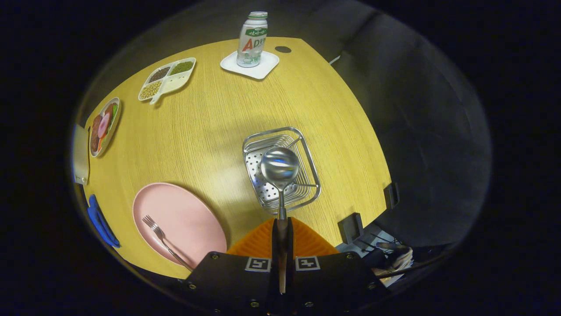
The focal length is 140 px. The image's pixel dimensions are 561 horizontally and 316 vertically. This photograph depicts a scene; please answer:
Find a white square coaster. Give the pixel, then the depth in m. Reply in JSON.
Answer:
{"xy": [267, 66], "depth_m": 0.295}

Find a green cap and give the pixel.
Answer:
(258, 15)

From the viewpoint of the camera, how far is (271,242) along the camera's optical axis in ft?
0.292

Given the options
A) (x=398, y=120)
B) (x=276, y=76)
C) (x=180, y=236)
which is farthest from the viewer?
(x=398, y=120)

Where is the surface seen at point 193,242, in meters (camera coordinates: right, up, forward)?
(-0.173, -0.180, 0.176)

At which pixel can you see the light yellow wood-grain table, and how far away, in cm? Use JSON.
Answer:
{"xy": [210, 131], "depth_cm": 23.7}

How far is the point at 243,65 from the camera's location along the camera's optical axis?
271mm

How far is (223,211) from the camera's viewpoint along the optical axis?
21.7 cm

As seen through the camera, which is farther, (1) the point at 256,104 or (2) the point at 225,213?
(1) the point at 256,104

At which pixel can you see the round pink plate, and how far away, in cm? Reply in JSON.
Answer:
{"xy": [193, 219], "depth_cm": 18.9}

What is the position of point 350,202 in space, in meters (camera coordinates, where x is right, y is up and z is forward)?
(0.150, -0.111, 0.284)

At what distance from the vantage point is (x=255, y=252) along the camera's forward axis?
0.244 ft

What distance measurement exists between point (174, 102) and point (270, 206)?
1.096ft

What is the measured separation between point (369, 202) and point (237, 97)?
42.2 centimetres

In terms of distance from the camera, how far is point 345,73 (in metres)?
0.577

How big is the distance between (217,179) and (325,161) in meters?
0.214

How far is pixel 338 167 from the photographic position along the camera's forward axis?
292 millimetres

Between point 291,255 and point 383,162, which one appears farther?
point 383,162

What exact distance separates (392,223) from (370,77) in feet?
4.202

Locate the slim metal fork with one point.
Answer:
[160, 234]

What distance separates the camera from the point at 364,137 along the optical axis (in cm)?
33.4

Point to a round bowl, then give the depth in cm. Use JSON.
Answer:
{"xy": [279, 169], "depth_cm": 14.9}

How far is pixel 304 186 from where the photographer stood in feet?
0.843
